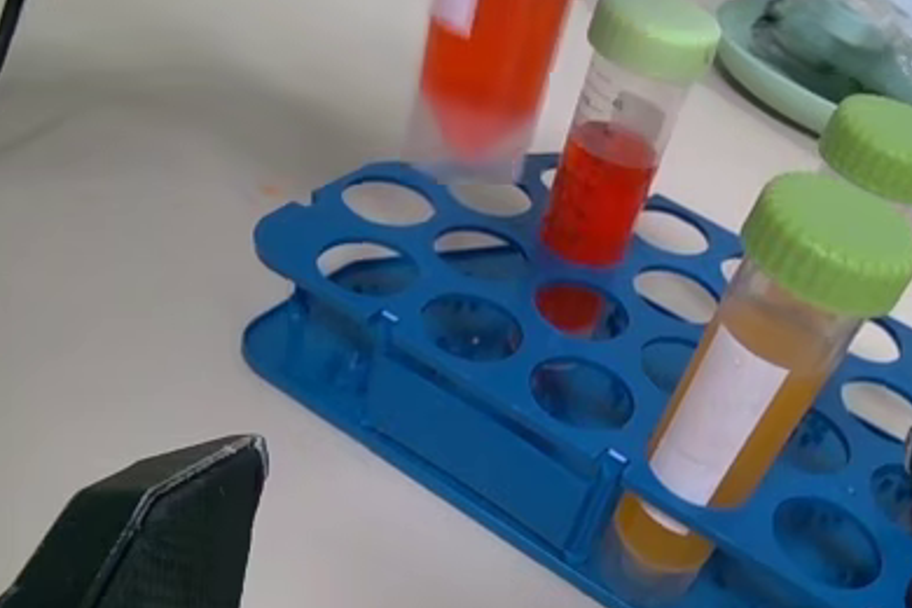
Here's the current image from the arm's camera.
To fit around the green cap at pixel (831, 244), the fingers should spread 3.2cm.
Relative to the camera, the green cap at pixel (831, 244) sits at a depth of 17.0cm.
